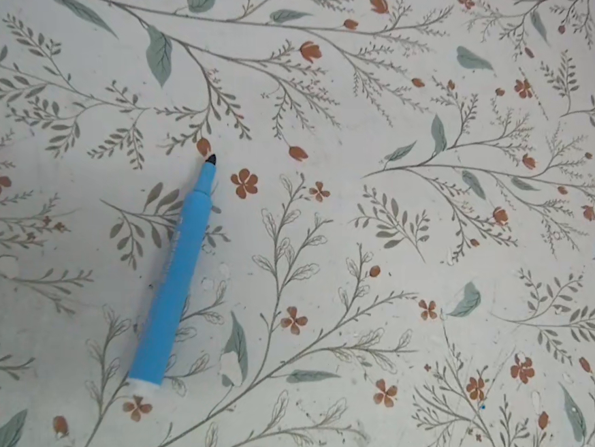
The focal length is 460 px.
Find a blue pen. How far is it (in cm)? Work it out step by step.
Position in the image: (172, 294)
Opposite edges: (144, 380), (216, 159)
Size in pixels = √((216 - 144)² + (380 - 159)²) = 232 px
True size ≈ 11.4 cm
Depth = focal length × true size / size in pixels = 460 × 11.4 / 232 = 22.6 cm
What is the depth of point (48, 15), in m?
0.267
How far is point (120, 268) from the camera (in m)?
0.235
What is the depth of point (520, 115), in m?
0.345
